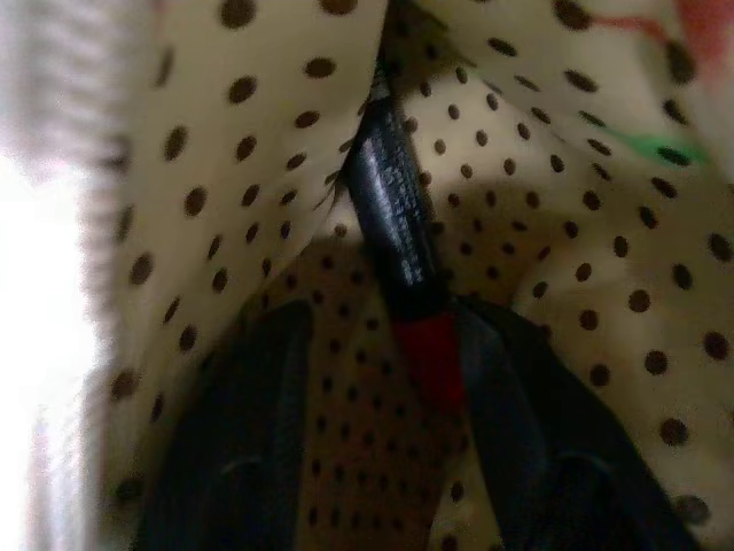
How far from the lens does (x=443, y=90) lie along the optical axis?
120mm

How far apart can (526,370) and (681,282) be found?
0.136 ft

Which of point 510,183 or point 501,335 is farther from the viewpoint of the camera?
point 510,183

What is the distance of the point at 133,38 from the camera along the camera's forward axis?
0.045 meters

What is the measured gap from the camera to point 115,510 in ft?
0.204

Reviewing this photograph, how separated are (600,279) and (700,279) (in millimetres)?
19

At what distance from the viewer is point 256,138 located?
0.068 meters

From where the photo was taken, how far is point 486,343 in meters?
0.083

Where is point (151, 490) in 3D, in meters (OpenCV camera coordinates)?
(-0.030, 0.031, 0.064)

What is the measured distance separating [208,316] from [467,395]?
5.2 cm

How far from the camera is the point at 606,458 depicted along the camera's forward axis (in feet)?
0.198

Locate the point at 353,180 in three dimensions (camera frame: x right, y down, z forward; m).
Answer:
(-0.002, -0.023, 0.109)

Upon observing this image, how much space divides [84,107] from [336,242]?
83mm

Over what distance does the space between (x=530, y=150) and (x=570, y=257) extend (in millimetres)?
28

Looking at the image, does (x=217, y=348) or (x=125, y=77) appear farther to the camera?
(x=217, y=348)

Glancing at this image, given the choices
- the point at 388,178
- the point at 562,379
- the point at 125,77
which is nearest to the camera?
the point at 125,77

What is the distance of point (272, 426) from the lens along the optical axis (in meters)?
0.064

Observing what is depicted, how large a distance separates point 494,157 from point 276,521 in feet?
0.325

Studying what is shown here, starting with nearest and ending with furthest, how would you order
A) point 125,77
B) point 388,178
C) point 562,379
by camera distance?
point 125,77, point 562,379, point 388,178

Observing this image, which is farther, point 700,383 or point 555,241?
point 555,241

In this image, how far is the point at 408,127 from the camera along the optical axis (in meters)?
0.125

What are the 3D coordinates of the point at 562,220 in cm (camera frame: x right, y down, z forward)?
(5.0, -1.3, 11.2)

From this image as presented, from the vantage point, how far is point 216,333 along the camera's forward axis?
0.284 ft
